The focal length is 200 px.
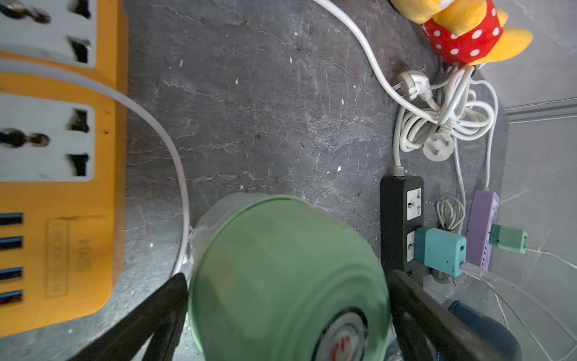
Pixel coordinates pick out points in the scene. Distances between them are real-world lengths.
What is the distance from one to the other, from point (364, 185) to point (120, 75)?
0.240 meters

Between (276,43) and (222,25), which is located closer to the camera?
(222,25)

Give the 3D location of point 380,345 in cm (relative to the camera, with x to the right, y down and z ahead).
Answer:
(3.7, 6.5, 8.1)

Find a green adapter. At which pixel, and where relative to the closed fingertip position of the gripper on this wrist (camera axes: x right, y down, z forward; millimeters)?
(508, 239), offset (432, 72, 298)

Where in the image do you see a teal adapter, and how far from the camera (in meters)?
(440, 250), 0.232 meters

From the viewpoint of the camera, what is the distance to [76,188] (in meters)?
0.094

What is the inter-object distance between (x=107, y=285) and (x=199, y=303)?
0.060m

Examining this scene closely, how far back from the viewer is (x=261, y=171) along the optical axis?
0.576 ft

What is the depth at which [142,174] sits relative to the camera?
132 millimetres

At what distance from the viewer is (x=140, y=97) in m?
0.130

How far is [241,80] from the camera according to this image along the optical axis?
0.163 m

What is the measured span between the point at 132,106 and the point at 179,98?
3.3 centimetres

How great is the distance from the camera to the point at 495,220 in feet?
1.424

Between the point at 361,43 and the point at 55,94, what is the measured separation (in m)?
0.258

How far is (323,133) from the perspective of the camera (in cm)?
21.0

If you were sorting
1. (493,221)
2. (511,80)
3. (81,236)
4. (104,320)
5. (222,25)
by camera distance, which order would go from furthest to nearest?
(511,80), (493,221), (222,25), (104,320), (81,236)

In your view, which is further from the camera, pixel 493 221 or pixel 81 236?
pixel 493 221

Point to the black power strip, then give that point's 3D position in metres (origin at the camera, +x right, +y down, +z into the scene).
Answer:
[401, 200], at (0.137, 0.031, 0.243)

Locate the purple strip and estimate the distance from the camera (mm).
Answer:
(482, 219), 417 mm

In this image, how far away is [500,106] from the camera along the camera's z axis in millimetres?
531

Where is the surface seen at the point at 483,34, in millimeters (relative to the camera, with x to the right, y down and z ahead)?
(222, -147, 228)
